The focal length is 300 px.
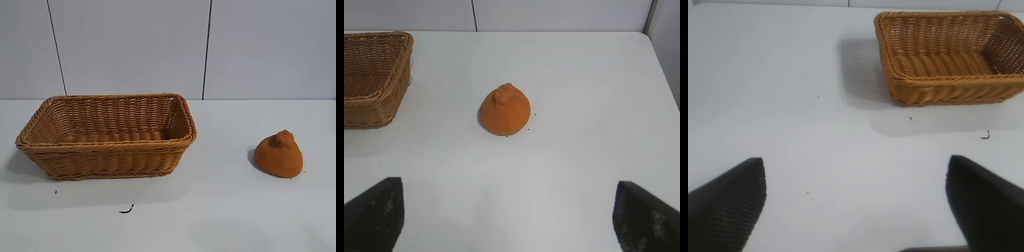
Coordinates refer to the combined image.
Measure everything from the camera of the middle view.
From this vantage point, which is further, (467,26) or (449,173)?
(467,26)

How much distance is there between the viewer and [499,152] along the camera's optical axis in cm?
44.9

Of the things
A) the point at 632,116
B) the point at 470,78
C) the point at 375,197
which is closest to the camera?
the point at 375,197

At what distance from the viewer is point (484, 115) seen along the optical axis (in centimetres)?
47.4

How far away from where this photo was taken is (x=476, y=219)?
375 mm

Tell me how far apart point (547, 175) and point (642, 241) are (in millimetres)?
318

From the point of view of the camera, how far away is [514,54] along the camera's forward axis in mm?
635

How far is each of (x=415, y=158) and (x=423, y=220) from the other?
0.10 meters

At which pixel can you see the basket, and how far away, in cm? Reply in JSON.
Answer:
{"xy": [363, 76], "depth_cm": 57.9}

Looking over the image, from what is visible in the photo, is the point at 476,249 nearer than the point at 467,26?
Yes

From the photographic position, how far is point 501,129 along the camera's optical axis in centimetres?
46.5

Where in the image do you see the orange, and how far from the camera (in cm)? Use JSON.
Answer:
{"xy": [505, 110], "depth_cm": 45.4}

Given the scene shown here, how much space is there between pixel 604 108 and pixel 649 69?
0.506 feet

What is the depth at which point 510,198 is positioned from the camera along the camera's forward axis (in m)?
0.40

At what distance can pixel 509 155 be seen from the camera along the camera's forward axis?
44.5cm

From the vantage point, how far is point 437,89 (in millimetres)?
558

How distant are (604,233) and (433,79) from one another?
40.8 centimetres

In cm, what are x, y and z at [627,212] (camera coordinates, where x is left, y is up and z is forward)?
(-4.3, -3.2, 11.1)

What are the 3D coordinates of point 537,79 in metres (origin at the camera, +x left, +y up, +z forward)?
(-0.050, 0.090, 0.572)
